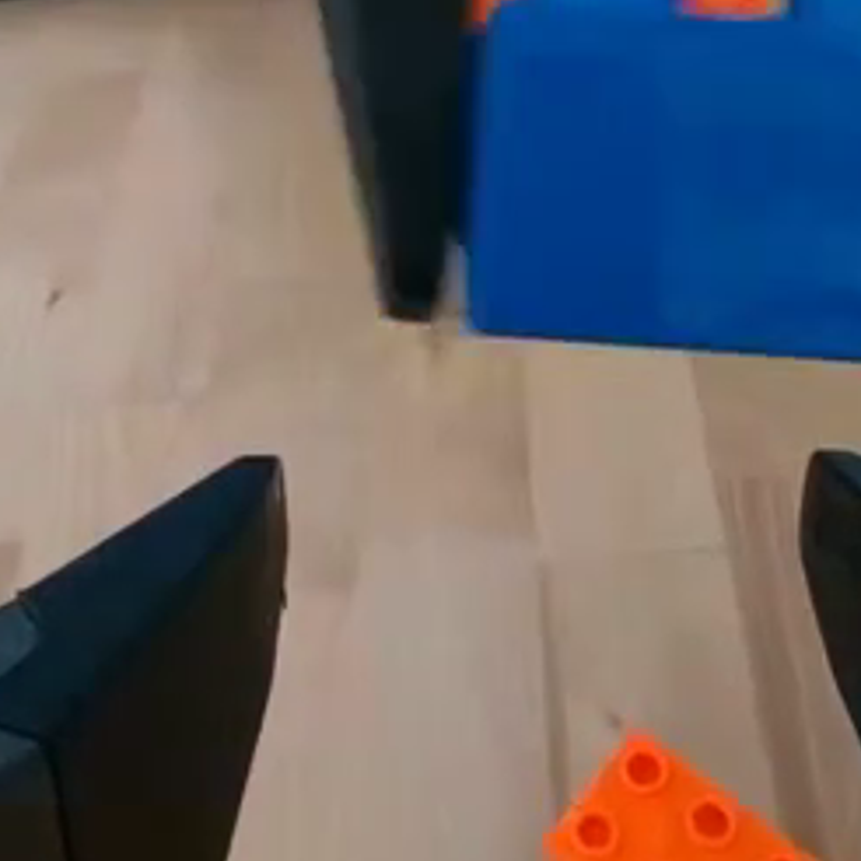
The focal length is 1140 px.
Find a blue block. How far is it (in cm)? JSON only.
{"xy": [754, 176], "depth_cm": 7.2}
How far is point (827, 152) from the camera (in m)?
0.072
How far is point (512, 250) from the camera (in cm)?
7.4
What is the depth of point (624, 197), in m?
0.072
